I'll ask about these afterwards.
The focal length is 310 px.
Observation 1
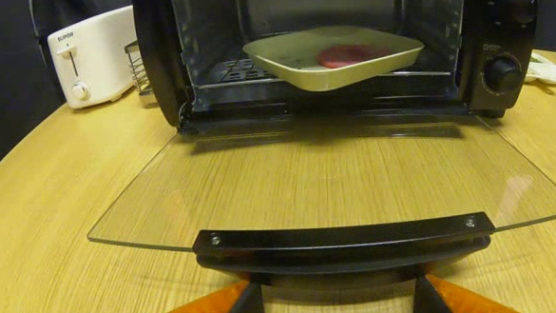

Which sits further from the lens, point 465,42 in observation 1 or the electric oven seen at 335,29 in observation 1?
The electric oven seen at 335,29 in observation 1.
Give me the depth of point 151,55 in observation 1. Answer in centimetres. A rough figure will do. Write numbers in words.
Twenty-two centimetres.
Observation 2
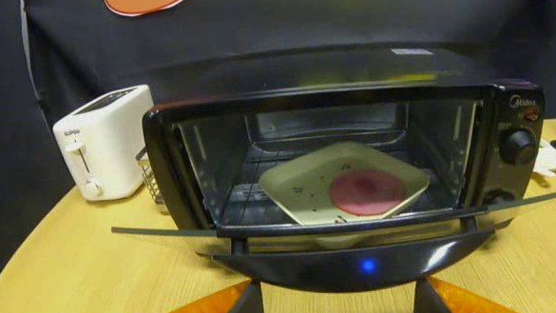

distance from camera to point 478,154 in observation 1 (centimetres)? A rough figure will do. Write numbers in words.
Twenty centimetres.
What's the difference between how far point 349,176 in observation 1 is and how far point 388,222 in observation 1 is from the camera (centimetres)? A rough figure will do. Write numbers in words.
Four centimetres.
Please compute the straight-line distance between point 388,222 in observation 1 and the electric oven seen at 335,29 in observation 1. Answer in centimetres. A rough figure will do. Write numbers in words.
Twenty-six centimetres.
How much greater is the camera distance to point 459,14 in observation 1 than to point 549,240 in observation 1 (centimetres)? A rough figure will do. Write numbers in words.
Six centimetres.
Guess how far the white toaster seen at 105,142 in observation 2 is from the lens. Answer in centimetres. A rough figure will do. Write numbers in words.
Thirty-eight centimetres.
